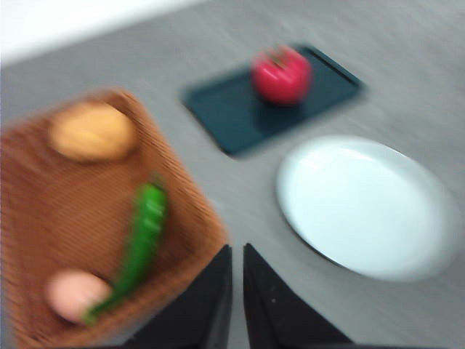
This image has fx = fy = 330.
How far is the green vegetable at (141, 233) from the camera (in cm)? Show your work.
Physical size ~ 14.2 cm
Edge pixels: (107, 310), (163, 187)
Apparent size = sqrt((163 - 107)**2 + (310 - 187)**2) = 135 px
Distance = focal length * physical size / apparent size = 330 * 14.2 / 135 = 34.7 cm
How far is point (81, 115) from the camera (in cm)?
40.3
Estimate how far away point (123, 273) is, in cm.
32.2
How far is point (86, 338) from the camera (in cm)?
27.0
